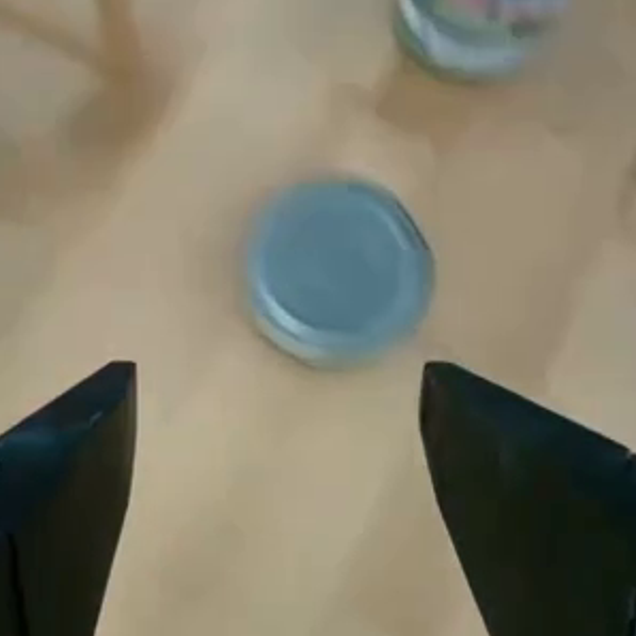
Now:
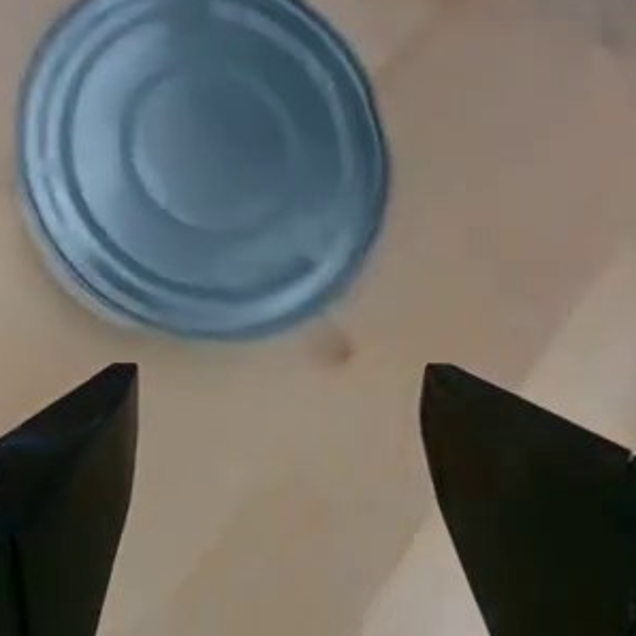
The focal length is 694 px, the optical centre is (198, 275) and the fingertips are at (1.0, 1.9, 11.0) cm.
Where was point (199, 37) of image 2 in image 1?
[319, 213]
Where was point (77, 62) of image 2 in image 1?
[265, 246]
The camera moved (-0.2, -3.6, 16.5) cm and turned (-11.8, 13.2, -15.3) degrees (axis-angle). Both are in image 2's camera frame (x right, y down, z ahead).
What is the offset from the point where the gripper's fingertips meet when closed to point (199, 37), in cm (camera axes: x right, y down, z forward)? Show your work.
In image 1: (319, 213)
Lens distortion: small
Corrected for the turn = (319, 213) rotated by (11.8, -13.2, 15.3) degrees = (192, 81)
Parallax in y = 81 − 37 = 44 px
Pixels from centre = 81 − 275 = -194 px
Depth = (focal length × move down − pixels from centre × move ahead) / parallax = (694 × (-3.6) − (-194) × 16.5) / 44 = (-2498.4 − (-3201)) / 44 = 702.6 / 44 = 16.0 cm
Right of the camera = (x − centre x) × depth / focal length = (199 − 198) × 16.0 / 694 = 0.0 cm
Down from the camera = (y − centre y) × depth / focal length = (37 − 275) × 16.0 / 694 = -5.5 cm
Offset = (right, down, depth) − fingertips = (0.0, -5.5, 16.0) − (1.0, 1.9, 11.0) = (-1.0, -7.4, 5.0) cm
Between the fingers? no
